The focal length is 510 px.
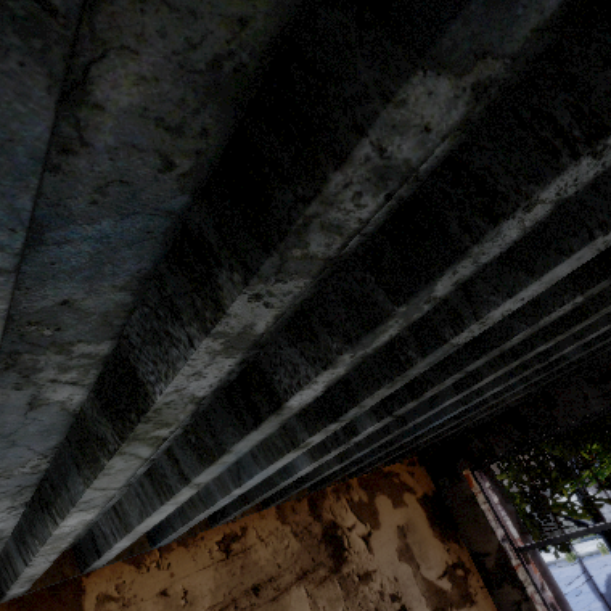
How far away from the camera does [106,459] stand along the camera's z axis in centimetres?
148

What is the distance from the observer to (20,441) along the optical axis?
1.51 m

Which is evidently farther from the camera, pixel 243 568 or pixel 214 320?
pixel 243 568

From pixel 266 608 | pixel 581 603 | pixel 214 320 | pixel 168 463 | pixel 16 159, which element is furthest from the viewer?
pixel 581 603

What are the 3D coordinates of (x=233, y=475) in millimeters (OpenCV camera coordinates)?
(-413, 934, 2911)

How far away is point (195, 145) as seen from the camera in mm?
766

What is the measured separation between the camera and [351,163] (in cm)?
69

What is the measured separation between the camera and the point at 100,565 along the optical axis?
3.61 meters

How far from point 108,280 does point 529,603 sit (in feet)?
18.7

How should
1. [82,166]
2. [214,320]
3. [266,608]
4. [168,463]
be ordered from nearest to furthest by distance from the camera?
[82,166] < [214,320] < [168,463] < [266,608]

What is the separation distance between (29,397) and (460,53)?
1.25 m

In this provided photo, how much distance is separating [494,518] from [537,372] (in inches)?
97.3

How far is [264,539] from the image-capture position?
15.0 ft

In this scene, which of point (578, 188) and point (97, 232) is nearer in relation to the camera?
point (97, 232)

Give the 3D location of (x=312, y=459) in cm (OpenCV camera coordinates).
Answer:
(2, 92, 323)

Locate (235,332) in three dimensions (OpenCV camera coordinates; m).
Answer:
(-0.14, 0.05, 1.03)

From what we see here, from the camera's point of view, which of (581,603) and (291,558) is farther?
(581,603)

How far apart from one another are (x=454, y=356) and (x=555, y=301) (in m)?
0.50

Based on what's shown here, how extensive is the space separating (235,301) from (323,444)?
2.37m

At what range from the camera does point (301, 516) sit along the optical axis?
4899 millimetres

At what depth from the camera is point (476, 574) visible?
565cm

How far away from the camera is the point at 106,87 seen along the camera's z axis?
2.01 feet

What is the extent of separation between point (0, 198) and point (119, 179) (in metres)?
0.29
